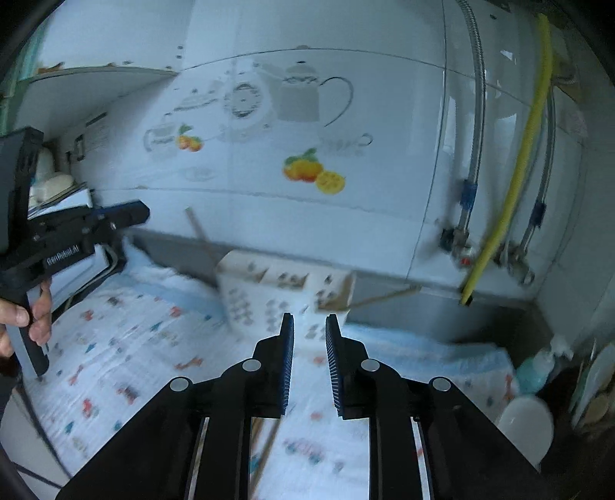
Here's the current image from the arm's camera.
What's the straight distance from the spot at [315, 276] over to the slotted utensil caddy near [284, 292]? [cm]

6.8 centimeters.

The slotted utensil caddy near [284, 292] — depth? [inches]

11.9 inches.

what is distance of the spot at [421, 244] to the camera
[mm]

353 millimeters.

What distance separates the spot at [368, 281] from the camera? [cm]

38.8 centimeters.

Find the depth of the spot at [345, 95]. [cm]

27.4 centimeters.

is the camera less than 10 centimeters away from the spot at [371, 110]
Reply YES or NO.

NO.

